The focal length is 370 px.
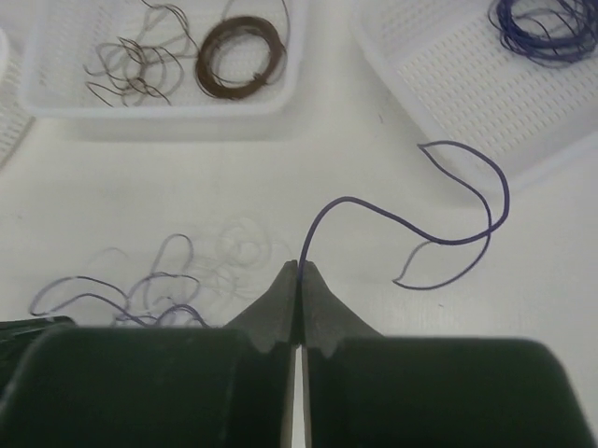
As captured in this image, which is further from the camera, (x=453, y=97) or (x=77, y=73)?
(x=77, y=73)

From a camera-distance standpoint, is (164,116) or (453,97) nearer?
(164,116)

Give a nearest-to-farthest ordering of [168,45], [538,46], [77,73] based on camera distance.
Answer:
[538,46] < [77,73] < [168,45]

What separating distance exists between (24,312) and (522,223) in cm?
65.2

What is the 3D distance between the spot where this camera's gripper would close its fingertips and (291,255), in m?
0.305

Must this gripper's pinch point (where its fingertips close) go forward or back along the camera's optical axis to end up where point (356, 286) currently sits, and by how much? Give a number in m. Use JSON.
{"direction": "forward", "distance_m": 0.285}

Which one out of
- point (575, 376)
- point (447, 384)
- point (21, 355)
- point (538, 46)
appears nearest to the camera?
point (447, 384)

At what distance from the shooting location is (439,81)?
0.468 m

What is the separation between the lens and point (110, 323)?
1.548ft

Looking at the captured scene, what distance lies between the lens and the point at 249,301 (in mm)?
451

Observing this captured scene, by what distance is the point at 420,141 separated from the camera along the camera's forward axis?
0.457 m

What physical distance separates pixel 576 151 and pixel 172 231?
45.7 centimetres

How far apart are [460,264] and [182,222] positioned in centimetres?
35.2

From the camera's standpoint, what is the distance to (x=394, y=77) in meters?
0.367

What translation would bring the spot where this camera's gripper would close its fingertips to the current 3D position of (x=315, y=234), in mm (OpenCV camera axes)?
(20, -10, 305)

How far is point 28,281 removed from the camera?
0.504m

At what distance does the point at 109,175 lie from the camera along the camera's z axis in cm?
51.8

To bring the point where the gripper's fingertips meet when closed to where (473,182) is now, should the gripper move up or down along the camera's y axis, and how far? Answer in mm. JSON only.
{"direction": "up", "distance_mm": 61}

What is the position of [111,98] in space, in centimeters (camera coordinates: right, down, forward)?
(-27.7, -19.2, 53.1)

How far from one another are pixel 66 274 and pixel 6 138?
225mm

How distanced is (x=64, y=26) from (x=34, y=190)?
234 mm

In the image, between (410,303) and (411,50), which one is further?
(411,50)

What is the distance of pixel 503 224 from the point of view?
0.422 m

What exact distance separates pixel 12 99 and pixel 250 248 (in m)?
0.401

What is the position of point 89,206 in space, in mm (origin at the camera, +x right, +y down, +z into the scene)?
(-299, -31, 512)

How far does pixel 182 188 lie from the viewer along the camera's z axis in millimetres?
495

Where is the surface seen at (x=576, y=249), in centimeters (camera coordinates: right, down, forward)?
(31.1, 2.3, 40.5)
